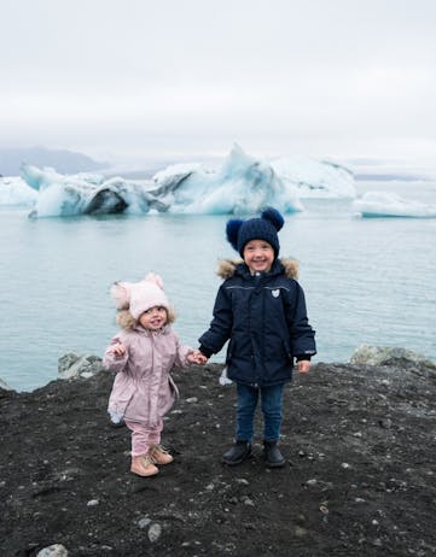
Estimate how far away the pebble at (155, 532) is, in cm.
282.0
